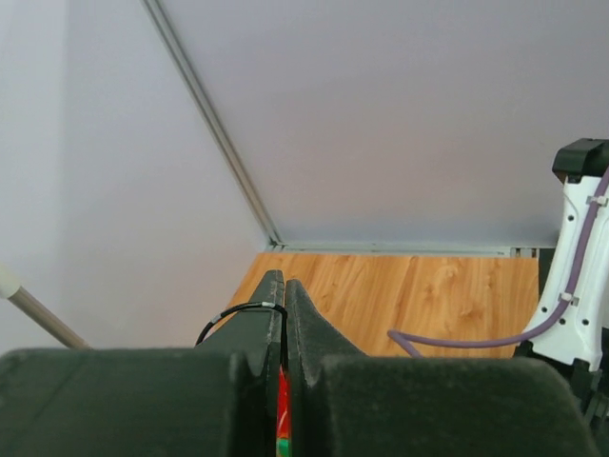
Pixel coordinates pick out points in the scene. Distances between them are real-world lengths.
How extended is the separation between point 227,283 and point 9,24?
702 mm

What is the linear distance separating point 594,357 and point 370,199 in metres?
0.684

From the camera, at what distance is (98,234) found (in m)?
0.753

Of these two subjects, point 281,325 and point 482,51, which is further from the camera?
point 482,51

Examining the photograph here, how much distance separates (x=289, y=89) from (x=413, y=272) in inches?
19.35

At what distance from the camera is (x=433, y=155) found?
885mm

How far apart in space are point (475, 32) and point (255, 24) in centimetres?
40.8

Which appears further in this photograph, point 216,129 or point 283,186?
point 283,186

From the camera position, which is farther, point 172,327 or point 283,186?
point 283,186

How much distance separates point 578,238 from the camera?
39.2 cm

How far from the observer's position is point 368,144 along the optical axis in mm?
921

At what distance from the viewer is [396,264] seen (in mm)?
984

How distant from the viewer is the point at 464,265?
0.916 meters

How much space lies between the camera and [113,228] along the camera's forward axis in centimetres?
78.3

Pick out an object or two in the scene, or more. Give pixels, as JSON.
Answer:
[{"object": "thin black cable", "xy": [247, 306]}]

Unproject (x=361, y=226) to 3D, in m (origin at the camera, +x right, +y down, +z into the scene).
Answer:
(0.148, -0.006, 1.101)

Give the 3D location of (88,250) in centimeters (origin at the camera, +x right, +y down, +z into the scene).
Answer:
(-39.8, 4.1, 73.7)

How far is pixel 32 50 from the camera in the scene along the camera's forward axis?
0.655m
